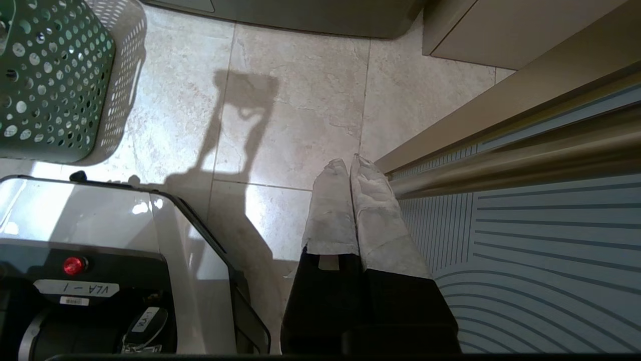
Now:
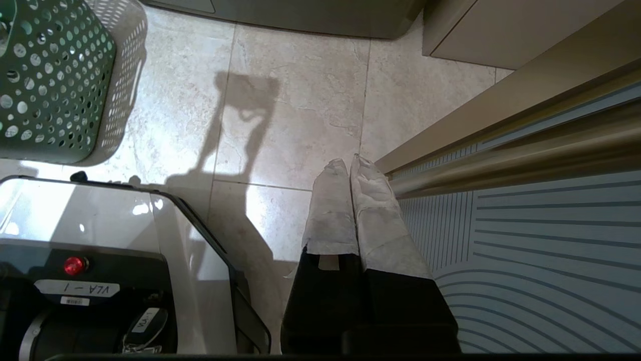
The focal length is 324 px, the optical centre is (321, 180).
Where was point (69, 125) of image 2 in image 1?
[68, 124]
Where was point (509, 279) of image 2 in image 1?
[508, 280]
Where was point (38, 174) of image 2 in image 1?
[37, 174]
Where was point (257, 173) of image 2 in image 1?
[257, 172]
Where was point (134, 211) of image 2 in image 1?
[133, 211]
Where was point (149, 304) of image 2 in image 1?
[149, 304]
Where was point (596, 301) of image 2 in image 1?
[595, 302]
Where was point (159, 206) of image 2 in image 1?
[159, 206]
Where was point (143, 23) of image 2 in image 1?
[142, 22]
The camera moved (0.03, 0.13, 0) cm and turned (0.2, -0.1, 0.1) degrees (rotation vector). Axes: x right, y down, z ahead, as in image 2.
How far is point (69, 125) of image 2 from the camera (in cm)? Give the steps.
Same point in image 1: (68, 124)
Lens distortion: small
Corrected for the turn = (68, 124) rotated by (-0.2, 0.1, -0.1) degrees = (69, 126)
Shift in y = 126 - 125 = 1 px, too small to triangulate
Estimated depth ~ 62.0 cm
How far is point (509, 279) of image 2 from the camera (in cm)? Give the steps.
Same point in image 1: (508, 280)
Lens distortion: small
Corrected for the turn = (508, 280) rotated by (-0.2, 0.1, -0.1) degrees = (509, 281)
Shift in y = 281 - 279 = 2 px, too small to triangulate
Estimated depth ~ 27.0 cm
